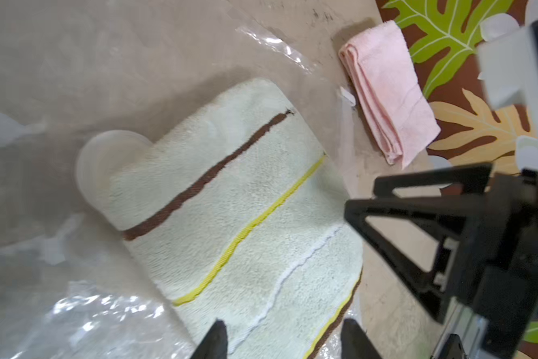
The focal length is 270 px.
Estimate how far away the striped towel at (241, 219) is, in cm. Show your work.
Real span ≈ 18.9 cm
Opposite edges: (175, 128), (326, 336)
Apparent span = √((326 - 175)² + (336 - 128)²) = 257 px
Distance = focal length · real span / apparent span = 270 · 18.9 / 257 = 19.9 cm
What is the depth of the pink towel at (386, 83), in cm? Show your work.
Real span ≈ 18.7 cm
Opposite edges: (364, 30), (417, 154)
Apparent span = √((417 - 364)² + (154 - 30)²) = 135 px
Distance = focal length · real span / apparent span = 270 · 18.7 / 135 = 37.4 cm
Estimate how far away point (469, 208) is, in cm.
12.6
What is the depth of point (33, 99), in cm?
16.5
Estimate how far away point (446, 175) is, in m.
0.189
